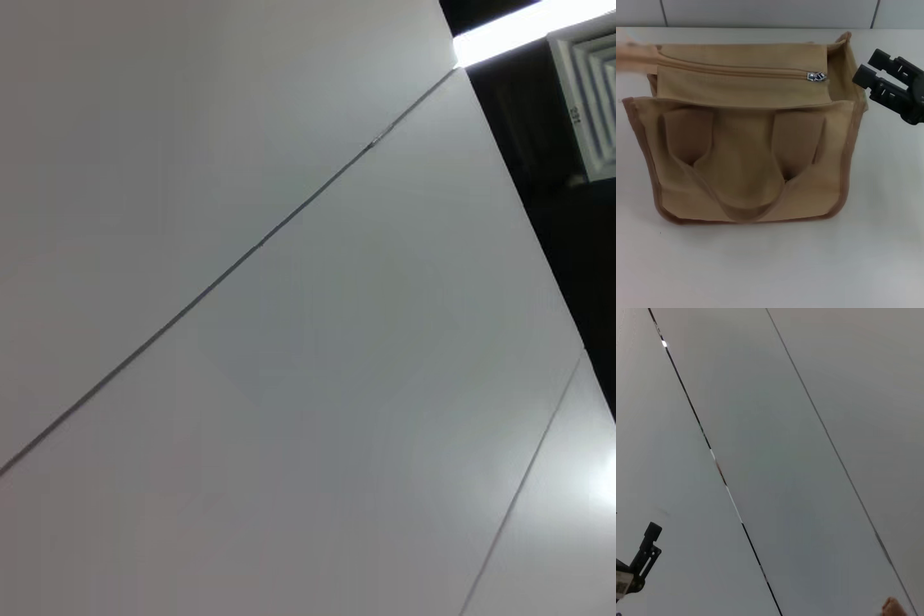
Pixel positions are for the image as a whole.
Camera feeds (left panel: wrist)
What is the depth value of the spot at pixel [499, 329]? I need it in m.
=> around 0.831 metres
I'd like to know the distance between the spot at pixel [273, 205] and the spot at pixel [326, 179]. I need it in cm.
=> around 6.9 centimetres
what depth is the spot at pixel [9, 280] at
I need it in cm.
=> around 45.5 centimetres
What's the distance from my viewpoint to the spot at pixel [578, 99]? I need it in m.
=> around 1.764 metres
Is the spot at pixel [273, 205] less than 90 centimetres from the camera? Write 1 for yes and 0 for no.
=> 1
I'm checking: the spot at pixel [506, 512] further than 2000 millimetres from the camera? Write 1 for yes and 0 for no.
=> 0
